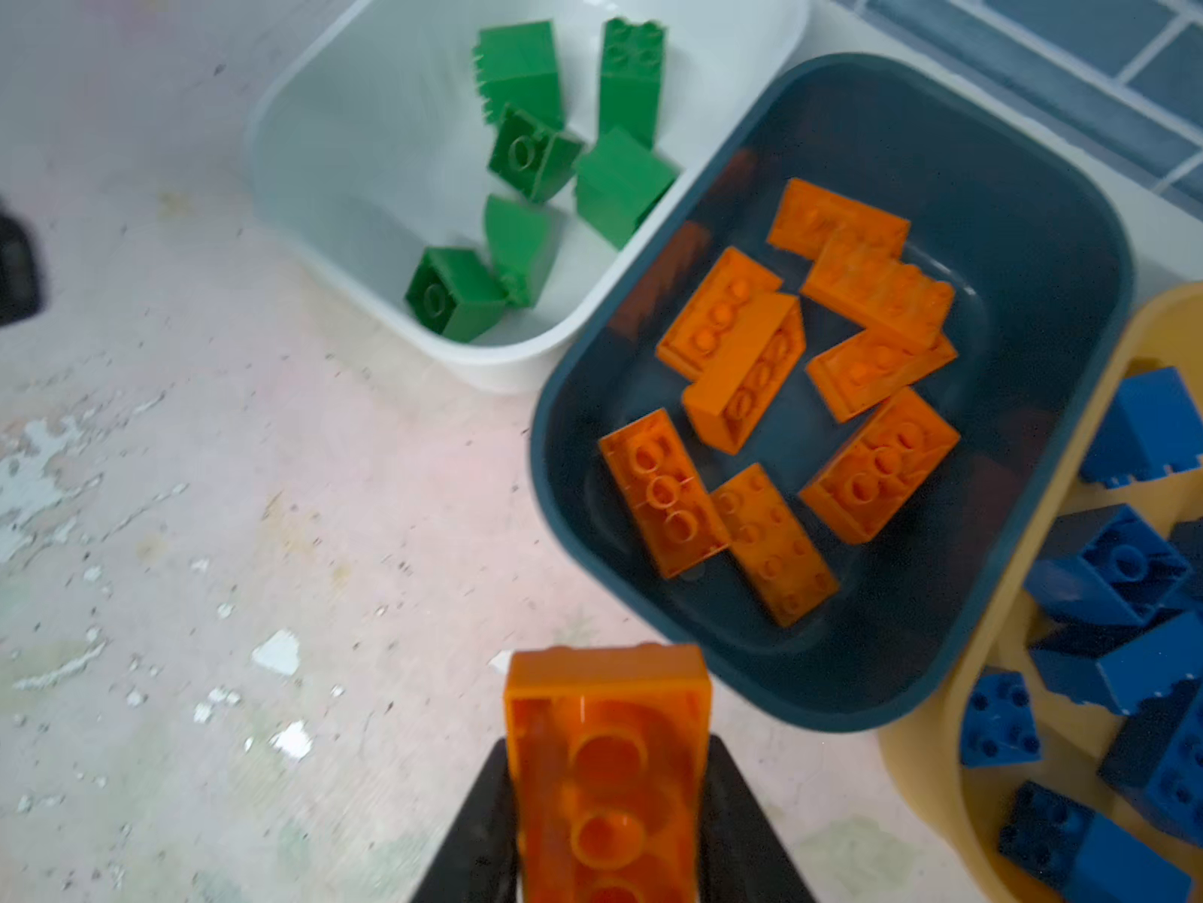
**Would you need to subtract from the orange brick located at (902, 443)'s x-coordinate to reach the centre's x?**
yes

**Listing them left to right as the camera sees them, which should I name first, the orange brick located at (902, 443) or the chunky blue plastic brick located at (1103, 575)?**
the orange brick

